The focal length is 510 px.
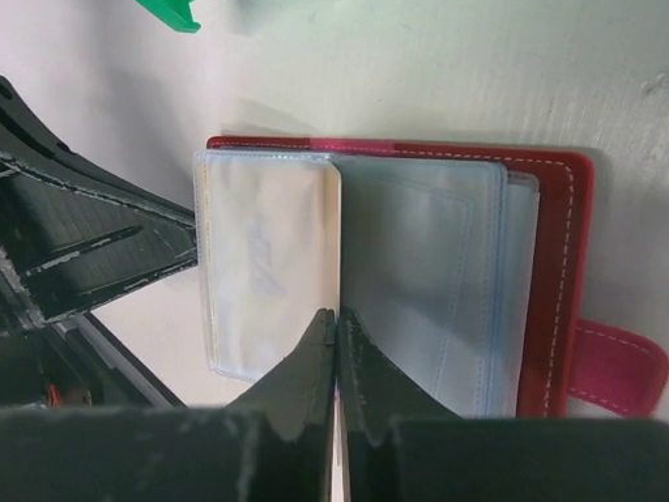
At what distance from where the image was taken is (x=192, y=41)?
0.738ft

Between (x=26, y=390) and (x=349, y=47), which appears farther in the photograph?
(x=26, y=390)

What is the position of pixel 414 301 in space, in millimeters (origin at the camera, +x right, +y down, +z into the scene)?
(25, 16, 161)

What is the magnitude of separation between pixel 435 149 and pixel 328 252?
0.154 ft

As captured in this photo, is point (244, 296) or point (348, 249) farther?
point (244, 296)

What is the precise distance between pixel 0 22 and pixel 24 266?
28.5 centimetres

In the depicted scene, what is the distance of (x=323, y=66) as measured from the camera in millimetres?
177

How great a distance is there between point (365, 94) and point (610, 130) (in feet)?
0.250

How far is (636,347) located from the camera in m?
0.123

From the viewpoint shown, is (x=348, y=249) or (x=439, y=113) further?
(x=348, y=249)

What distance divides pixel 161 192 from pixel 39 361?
0.235m

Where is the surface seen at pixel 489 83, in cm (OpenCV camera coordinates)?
(4.2, -4.6, 13.8)

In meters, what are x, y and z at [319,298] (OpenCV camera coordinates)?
(-0.005, 0.016, 0.175)

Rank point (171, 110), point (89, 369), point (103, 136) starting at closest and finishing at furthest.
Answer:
point (171, 110)
point (103, 136)
point (89, 369)

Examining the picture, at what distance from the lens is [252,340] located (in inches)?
7.94

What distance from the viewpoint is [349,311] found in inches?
5.47

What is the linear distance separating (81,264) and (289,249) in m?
0.102

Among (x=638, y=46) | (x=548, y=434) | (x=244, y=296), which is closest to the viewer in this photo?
(x=548, y=434)

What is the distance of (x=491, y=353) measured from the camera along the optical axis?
0.483 ft

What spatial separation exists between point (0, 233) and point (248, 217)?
100 mm

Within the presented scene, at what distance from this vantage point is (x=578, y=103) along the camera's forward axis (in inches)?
4.85

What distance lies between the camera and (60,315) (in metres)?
0.216

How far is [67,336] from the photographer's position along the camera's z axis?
0.405m
